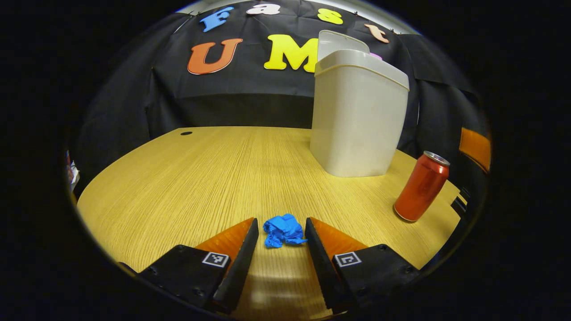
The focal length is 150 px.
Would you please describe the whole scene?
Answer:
A two-fingered gripper reaches over a light wooden table towards a small crumpled blue item. A white bin with its lid raised and a red can stand on the right side of the table. Behind them, colourful letters are fixed to a black fabric backdrop.
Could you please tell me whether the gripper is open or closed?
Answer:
Open
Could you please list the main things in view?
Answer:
Bin, can, crumpled blue item, table, colourful letters, gripper
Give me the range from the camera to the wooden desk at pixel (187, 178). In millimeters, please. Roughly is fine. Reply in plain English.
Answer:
Along the camera's viewing axis, the wooden desk at pixel (187, 178) is 207 mm out.
